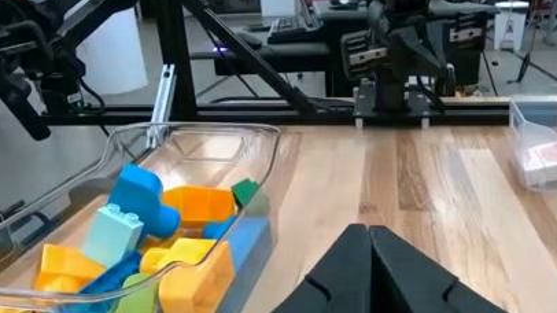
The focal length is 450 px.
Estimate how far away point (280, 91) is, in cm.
76.8
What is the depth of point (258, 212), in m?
0.37
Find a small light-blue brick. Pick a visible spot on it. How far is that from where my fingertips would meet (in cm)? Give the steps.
Where the fingertips would meet: pixel (370, 244), depth ≈ 10.9 cm
Small light-blue brick: pixel (117, 227), depth ≈ 32.5 cm
Ahead = object depth − fingertip depth = 32.5 − 10.9 = 21.6 cm
Right of the fingertips ≈ -16.4 cm
Down from the fingertips ≈ 2.5 cm
Distance = √(ahead² + right² + down²) = √(21.6² + (-16.4)² + 2.5²) = 27.2 cm
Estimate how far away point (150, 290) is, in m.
0.25
